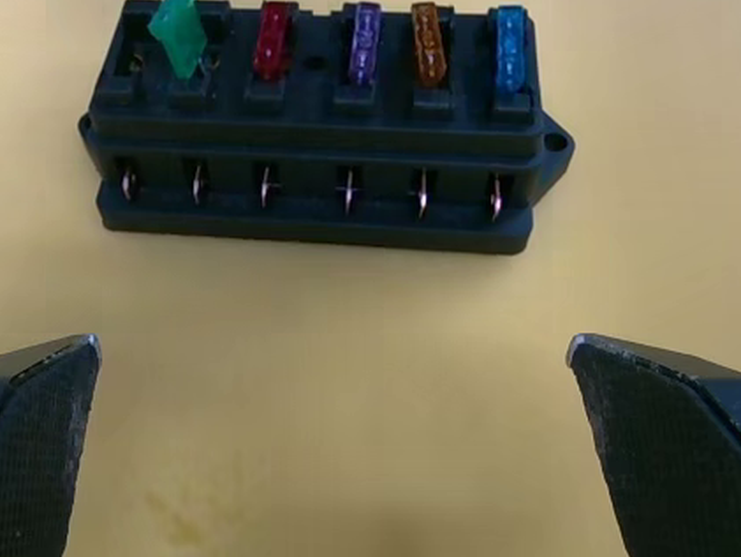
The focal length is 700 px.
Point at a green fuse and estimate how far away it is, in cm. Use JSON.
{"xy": [175, 23], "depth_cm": 14.1}
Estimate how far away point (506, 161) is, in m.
0.14
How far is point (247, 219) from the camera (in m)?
0.15
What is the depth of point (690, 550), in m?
0.07
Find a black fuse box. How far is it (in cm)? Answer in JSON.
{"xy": [226, 154], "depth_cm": 14.4}
